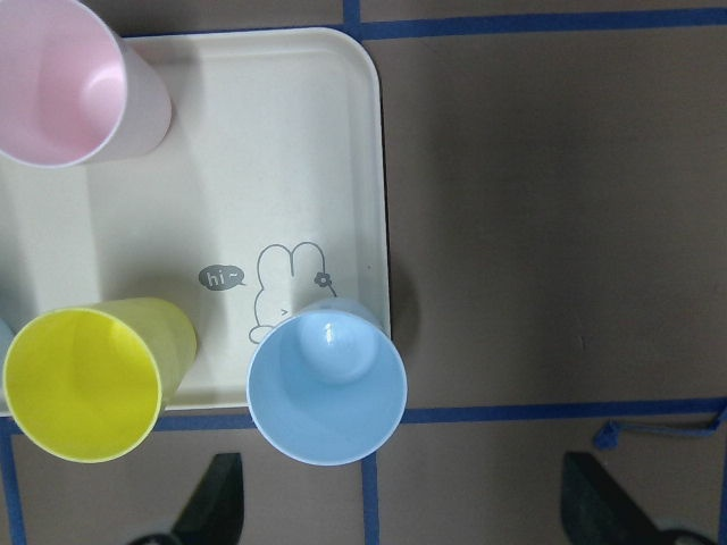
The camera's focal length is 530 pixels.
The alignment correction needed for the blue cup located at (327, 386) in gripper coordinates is 38 millimetres to the left and 32 millimetres down.
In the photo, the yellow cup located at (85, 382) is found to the left of the gripper.
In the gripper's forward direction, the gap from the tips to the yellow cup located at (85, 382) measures 135 millimetres.
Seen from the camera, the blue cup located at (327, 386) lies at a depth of 329 millimetres.
